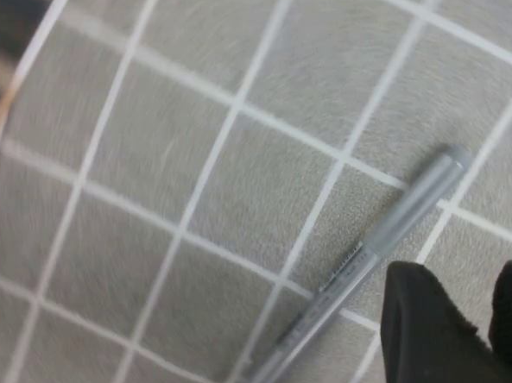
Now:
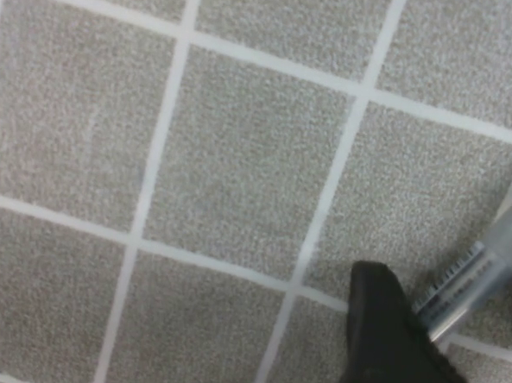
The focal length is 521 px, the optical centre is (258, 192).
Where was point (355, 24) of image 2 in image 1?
[342, 115]
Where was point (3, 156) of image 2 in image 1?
[107, 163]
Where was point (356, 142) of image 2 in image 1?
[334, 188]
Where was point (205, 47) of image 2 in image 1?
[247, 114]
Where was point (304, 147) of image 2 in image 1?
[300, 186]
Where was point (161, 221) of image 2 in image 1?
[200, 221]
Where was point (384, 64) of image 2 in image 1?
[357, 142]
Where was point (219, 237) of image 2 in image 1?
[236, 238]
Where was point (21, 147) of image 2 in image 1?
[119, 159]
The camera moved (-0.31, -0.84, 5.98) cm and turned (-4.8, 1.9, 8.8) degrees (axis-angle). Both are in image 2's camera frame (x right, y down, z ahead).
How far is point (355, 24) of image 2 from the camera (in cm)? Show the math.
In image 1: (342, 115)
Lens distortion: small
Corrected for the turn = (342, 115) rotated by (4.8, -1.9, -8.8) degrees = (309, 59)
Disparity in x = 309 - 355 = -46 px
Pixels from centre = 309 - 258 = 51 px
Depth = (focal length * move right - pixels from centre * move ahead) / disparity = (521 * (-0.31) - 51 * 5.98) / (-46) = (-161.51 - 304.98) / (-46) = -466.49 / (-46) = 10.1 cm
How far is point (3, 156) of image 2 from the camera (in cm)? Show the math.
In image 1: (107, 163)
Lens distortion: small
Corrected for the turn = (107, 163) rotated by (4.8, -1.9, -8.8) degrees = (81, 144)
Disparity in x = 81 - 3 = 78 px
Pixels from centre = 81 - 258 = -177 px
Depth = (focal length * move right - pixels from centre * move ahead) / disparity = (521 * (-0.31) - (-177) * 5.98) / 78 = (-161.51 - (-1058.46)) / 78 = 896.95 / 78 = 11.5 cm
